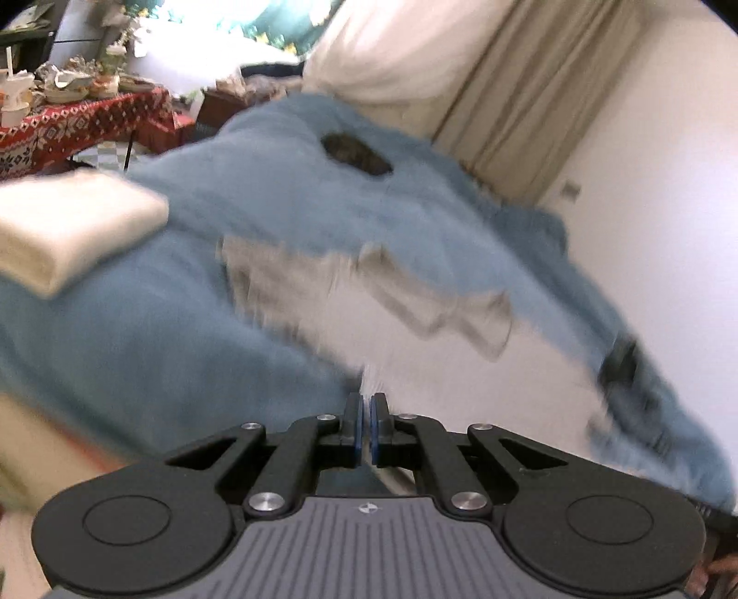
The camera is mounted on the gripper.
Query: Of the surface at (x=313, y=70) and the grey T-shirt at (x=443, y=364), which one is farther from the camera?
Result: surface at (x=313, y=70)
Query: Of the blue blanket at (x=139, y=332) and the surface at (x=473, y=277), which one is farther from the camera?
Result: surface at (x=473, y=277)
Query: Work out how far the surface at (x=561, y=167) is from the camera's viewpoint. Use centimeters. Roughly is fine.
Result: 177
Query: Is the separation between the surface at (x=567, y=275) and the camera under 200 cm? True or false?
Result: True
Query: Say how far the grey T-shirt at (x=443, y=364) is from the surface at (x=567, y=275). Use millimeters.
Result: 1134
